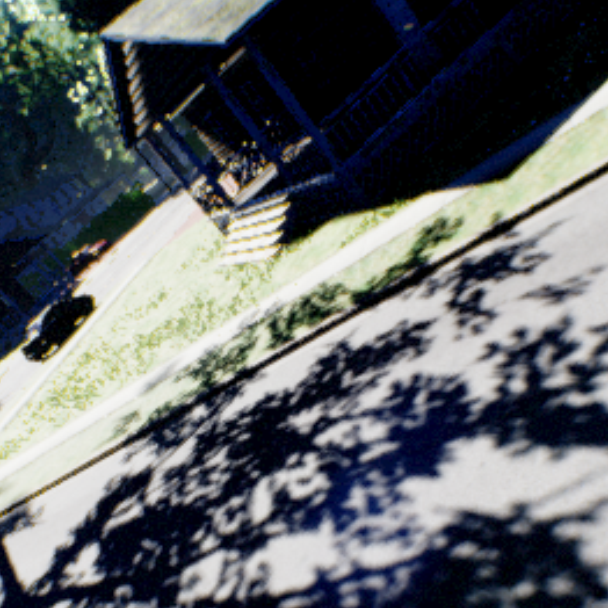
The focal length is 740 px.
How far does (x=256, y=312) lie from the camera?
15644 millimetres

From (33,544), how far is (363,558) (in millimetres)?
8938

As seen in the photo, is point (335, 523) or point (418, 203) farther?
point (418, 203)

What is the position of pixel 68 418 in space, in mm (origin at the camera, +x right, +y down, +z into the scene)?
(-6550, 3228, 19943)

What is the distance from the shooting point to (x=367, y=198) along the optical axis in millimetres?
16742

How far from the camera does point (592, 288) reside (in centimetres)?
788

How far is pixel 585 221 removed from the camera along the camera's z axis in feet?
30.6

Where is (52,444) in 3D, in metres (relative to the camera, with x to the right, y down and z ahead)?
(-6.52, 3.66, 18.48)

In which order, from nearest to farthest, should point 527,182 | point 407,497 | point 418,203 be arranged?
point 407,497
point 527,182
point 418,203

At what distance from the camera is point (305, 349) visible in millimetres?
12158

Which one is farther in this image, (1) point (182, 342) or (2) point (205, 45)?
(1) point (182, 342)

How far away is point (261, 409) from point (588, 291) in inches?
204

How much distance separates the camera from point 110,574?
9.75 meters

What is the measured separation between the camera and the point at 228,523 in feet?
28.7

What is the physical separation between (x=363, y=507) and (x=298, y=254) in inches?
436

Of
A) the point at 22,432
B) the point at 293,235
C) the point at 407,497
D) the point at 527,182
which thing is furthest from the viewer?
the point at 22,432

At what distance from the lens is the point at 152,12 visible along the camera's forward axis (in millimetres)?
18583

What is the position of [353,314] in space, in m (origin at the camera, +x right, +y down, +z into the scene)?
(0.75, 0.23, 11.91)

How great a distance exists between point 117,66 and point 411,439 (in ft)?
54.7

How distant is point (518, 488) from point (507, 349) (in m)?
2.25

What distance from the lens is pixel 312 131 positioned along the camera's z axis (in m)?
16.2

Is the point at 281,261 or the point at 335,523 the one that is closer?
the point at 335,523

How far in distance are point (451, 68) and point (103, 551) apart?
41.6 ft
